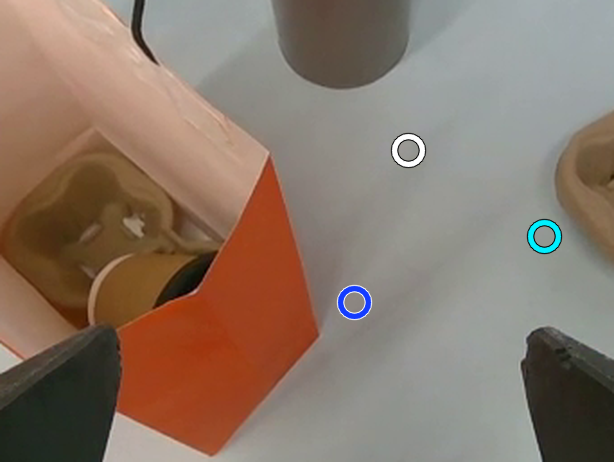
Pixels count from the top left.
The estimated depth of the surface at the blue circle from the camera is 0.49 meters.
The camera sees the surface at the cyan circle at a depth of 0.50 meters.
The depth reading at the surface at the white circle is 0.53 meters.
